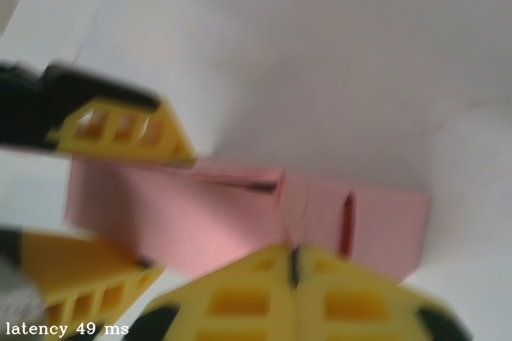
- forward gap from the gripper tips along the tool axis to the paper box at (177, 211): 4 cm.
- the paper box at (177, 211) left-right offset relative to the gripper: 4 cm left.
